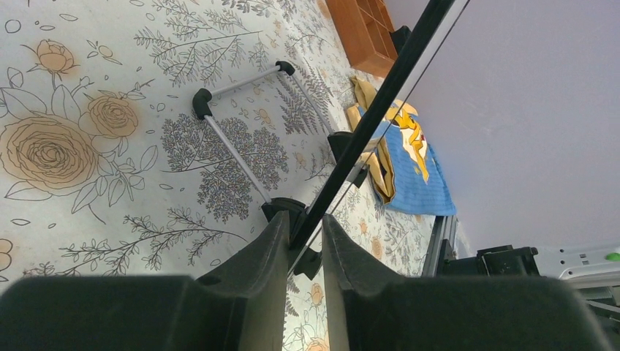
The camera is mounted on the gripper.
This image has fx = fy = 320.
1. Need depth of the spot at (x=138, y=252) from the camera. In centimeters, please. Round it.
Approximately 17 centimeters.
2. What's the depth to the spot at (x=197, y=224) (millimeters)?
The spot at (x=197, y=224) sits about 207 millimeters away.
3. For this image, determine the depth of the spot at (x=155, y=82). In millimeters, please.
Around 216 millimeters.
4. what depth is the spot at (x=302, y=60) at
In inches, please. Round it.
Depth: 16 inches.
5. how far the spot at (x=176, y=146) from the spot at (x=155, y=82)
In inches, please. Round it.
Around 2 inches, point to point.
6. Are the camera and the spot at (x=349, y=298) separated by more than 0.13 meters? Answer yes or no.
no
